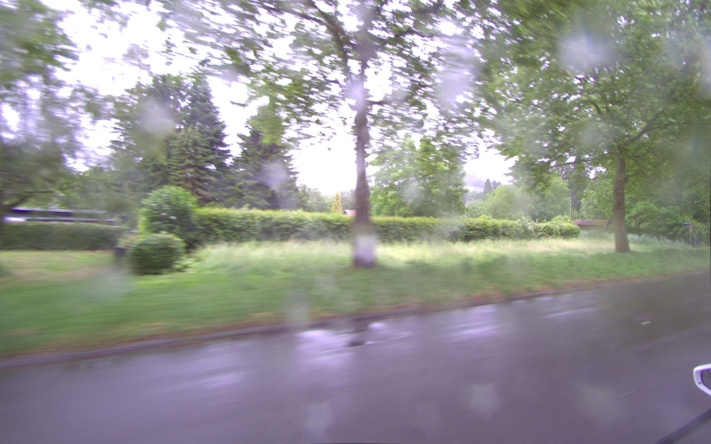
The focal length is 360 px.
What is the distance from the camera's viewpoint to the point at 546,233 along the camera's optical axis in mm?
41807

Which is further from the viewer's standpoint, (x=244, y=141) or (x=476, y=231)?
(x=244, y=141)

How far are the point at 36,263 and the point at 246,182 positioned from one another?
23.1m

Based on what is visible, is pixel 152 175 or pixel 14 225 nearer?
pixel 14 225

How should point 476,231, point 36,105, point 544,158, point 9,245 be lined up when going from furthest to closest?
point 476,231 > point 9,245 > point 544,158 > point 36,105

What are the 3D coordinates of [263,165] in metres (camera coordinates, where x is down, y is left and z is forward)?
(-6.15, 10.22, 39.35)

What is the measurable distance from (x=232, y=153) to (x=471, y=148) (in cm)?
3456

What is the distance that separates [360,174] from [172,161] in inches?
1296

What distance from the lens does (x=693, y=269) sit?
1284 cm

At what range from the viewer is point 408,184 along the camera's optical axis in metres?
31.2

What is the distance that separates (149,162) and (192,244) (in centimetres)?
2162

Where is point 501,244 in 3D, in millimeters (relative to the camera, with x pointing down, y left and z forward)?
(1436, -10772, 27416)

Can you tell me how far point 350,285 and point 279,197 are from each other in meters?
36.1

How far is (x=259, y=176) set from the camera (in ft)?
139

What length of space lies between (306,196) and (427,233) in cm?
2644

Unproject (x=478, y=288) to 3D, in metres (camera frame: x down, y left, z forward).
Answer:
(1.27, -2.51, 7.63)

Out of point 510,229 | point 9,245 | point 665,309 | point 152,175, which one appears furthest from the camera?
point 152,175

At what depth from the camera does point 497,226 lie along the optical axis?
1323 inches

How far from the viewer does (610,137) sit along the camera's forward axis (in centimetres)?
1605

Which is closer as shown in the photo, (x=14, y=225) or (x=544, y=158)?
(x=544, y=158)

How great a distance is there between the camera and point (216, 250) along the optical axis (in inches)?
707

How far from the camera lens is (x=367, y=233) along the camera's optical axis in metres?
9.97

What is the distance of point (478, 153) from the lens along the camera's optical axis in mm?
14114
